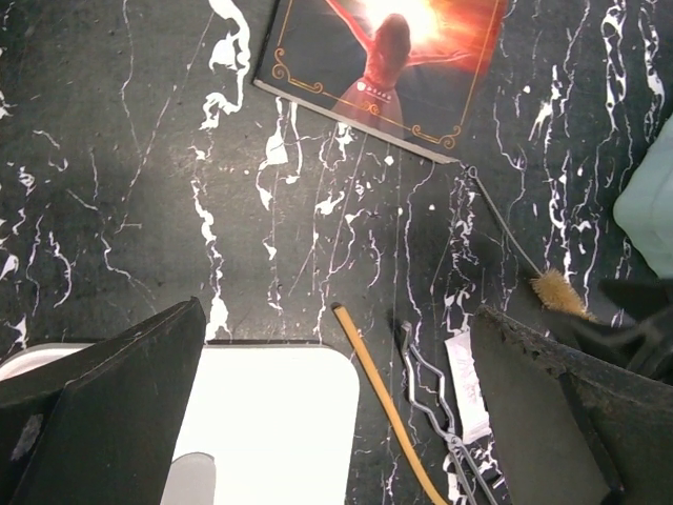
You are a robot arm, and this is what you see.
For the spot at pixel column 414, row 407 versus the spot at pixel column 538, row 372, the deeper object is the spot at pixel column 414, row 407.
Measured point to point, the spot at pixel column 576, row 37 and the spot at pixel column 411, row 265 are 24 cm apart.
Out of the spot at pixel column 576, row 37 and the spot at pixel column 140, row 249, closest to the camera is the spot at pixel column 140, row 249.
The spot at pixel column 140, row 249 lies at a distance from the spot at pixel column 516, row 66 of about 30 cm.
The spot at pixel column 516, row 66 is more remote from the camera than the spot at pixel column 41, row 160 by 11 cm.
